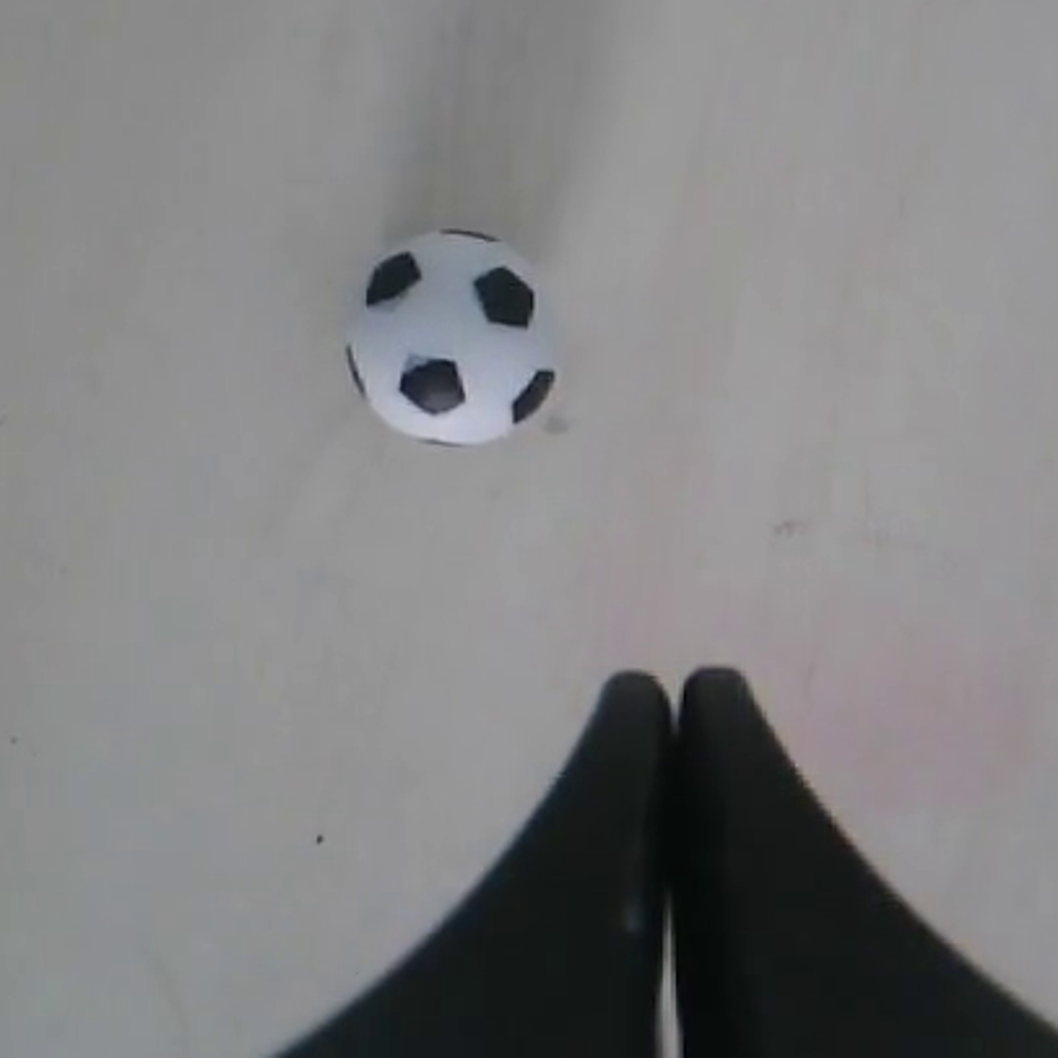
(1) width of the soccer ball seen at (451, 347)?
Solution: approximately 3.1 cm
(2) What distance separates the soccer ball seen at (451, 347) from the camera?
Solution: approximately 19.3 cm
